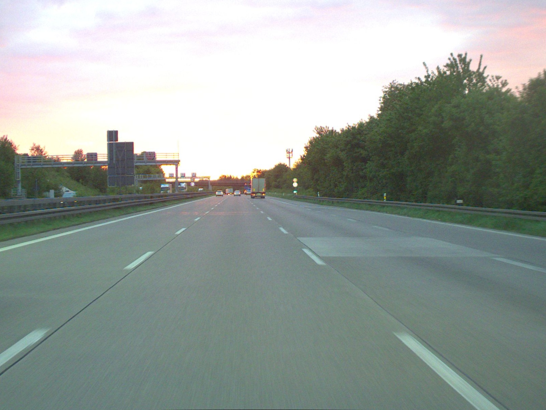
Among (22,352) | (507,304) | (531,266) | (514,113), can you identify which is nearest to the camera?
(22,352)

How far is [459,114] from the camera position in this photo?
234ft

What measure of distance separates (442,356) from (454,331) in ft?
6.10

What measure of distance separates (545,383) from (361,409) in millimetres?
1818

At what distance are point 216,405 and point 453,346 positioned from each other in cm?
387

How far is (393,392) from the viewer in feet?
28.3

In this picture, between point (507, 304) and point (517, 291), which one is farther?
point (517, 291)

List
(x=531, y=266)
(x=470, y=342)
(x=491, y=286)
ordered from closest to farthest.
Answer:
(x=470, y=342), (x=491, y=286), (x=531, y=266)

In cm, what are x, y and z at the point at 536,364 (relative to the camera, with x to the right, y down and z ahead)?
(226, 136, 1009)

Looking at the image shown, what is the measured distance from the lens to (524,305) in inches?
598

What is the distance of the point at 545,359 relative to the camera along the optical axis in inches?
412

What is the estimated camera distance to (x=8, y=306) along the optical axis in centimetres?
1451

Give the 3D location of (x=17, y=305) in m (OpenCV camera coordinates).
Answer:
(-3.19, 1.25, 14.54)

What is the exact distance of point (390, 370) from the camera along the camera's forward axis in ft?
31.6

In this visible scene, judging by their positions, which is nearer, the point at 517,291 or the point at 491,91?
the point at 517,291

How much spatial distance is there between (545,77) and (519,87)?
14085mm

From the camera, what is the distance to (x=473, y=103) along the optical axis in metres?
70.9

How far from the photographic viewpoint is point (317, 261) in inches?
939

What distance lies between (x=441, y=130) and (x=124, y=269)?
6100 centimetres

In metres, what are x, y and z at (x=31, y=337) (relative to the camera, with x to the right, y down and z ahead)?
(-2.40, 1.31, 11.60)

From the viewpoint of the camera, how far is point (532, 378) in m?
9.37

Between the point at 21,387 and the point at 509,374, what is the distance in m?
3.87

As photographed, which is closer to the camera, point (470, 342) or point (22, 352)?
point (22, 352)
